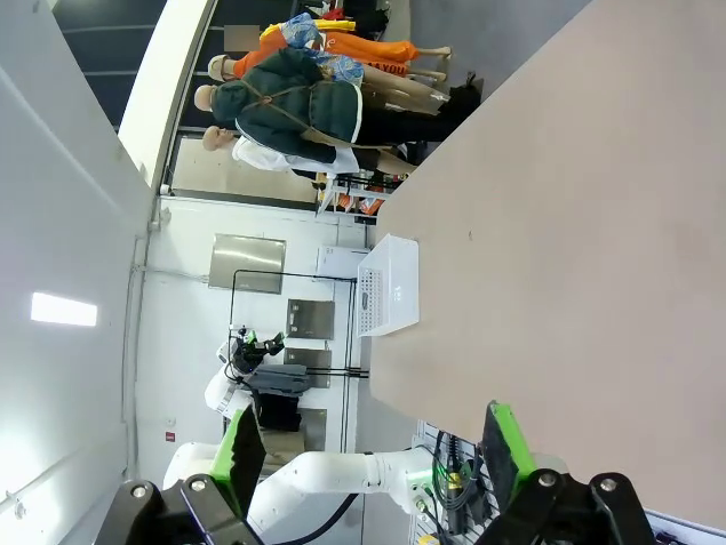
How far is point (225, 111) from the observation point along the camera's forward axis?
1.87 meters

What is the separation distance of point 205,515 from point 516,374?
540 millimetres

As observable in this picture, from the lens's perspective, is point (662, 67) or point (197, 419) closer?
point (662, 67)

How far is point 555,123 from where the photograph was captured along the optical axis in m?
0.50

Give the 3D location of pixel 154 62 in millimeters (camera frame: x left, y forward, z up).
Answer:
(2297, 3776, 2345)

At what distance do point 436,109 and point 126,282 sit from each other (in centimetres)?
306.5

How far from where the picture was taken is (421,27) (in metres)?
3.34

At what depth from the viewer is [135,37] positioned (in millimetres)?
3623

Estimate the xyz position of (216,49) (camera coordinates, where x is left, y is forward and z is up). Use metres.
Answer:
(1.741, 4.246, 2.671)

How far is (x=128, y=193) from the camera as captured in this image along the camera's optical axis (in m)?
3.16

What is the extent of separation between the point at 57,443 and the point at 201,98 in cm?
238.3

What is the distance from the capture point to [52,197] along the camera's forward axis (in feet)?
6.19

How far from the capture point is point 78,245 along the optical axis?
2344 mm

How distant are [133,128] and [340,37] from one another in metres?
2.54

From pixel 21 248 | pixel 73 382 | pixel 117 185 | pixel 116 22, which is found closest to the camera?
pixel 21 248

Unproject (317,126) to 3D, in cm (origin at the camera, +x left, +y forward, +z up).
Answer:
(23.1, 200.7, 74.2)

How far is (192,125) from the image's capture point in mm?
4205

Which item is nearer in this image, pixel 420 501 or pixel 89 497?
pixel 420 501

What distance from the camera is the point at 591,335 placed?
0.41 metres

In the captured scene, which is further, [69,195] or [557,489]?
[69,195]

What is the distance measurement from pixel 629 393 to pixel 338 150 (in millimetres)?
2155

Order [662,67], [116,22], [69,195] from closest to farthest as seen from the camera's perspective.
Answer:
[662,67]
[69,195]
[116,22]

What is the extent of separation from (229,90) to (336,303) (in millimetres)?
2823
